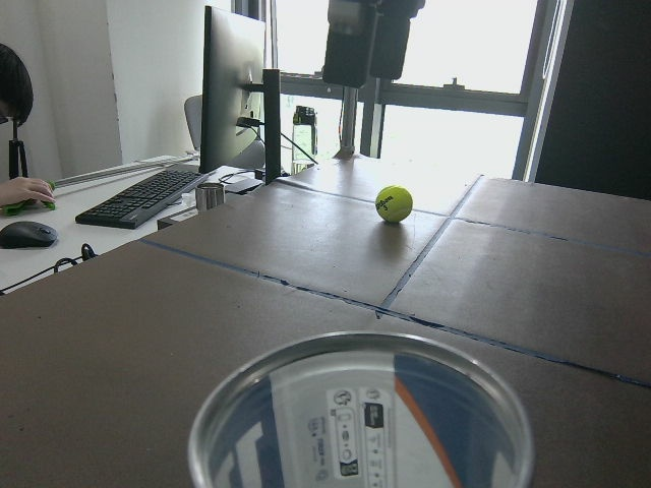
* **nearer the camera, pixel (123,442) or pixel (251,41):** pixel (123,442)
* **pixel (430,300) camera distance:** 60.9 cm
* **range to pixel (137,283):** 60.5 cm
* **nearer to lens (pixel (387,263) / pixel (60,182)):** pixel (387,263)
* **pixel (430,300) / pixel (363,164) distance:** 75.0 cm
